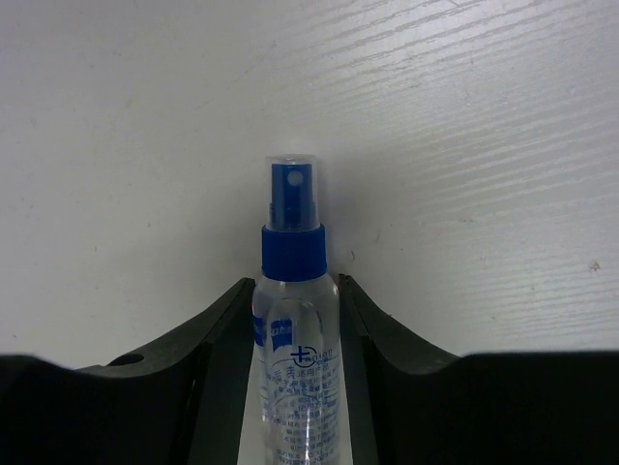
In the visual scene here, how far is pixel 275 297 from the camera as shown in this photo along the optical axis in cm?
13.0

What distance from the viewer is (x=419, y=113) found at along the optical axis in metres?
0.131

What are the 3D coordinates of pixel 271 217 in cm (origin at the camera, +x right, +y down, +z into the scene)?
(-1.4, -0.6, 13.1)

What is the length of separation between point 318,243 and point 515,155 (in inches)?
2.89

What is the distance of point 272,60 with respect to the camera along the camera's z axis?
135 mm

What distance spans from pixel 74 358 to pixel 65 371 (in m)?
0.184

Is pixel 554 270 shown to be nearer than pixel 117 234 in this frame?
Yes

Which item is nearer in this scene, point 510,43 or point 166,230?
point 510,43

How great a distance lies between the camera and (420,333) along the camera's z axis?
0.504ft

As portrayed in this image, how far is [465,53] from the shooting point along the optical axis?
12.4 centimetres

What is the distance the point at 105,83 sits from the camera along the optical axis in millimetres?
148

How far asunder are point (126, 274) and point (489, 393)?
171 mm

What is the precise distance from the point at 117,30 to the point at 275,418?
0.156m

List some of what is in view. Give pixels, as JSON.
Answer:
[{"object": "blue-capped clear tube", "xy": [290, 252]}]

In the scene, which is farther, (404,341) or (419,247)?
(419,247)

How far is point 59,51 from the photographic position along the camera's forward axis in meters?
0.148

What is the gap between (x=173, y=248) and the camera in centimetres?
16.3

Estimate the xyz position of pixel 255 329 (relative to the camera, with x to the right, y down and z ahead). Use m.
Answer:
(-0.020, 0.033, 0.136)
